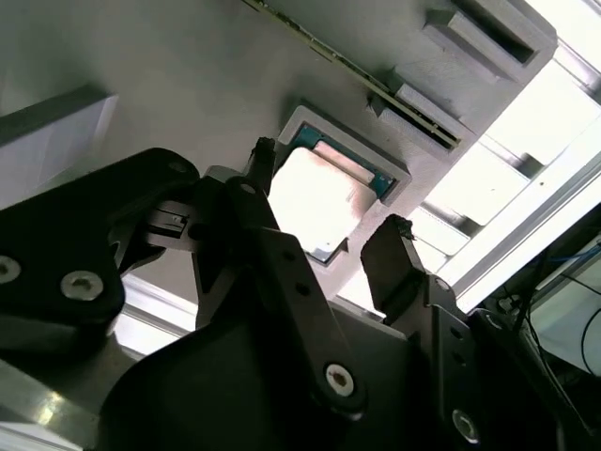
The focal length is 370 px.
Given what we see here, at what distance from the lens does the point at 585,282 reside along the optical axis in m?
1.067

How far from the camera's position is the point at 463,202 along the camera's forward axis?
186mm

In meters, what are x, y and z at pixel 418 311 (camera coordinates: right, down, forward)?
(0.033, 0.024, 0.104)

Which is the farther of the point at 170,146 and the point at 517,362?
the point at 170,146

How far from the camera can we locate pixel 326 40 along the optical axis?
14.4 centimetres

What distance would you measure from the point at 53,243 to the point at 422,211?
6.42 inches

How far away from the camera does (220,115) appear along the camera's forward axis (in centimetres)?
16.2

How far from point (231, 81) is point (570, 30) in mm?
136

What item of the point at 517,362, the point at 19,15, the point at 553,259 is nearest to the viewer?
the point at 517,362

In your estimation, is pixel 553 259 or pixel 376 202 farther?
pixel 553 259

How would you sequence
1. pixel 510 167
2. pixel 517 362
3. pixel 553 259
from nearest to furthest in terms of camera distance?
pixel 517 362 < pixel 510 167 < pixel 553 259

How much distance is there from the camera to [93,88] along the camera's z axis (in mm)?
158

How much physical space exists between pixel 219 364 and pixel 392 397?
34mm

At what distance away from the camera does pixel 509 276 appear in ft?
0.676

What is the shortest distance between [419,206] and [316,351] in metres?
0.139

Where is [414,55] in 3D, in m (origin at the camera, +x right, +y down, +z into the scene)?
(0.046, -0.066, 0.146)

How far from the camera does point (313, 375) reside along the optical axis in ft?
0.200

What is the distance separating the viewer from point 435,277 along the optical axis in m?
0.119

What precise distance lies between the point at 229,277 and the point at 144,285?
0.151 metres

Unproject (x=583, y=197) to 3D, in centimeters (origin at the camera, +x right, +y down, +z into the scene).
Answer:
(13.9, -1.3, 18.0)

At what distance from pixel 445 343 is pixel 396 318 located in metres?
0.029

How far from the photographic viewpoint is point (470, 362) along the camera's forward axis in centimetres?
8.4

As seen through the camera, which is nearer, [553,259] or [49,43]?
[49,43]
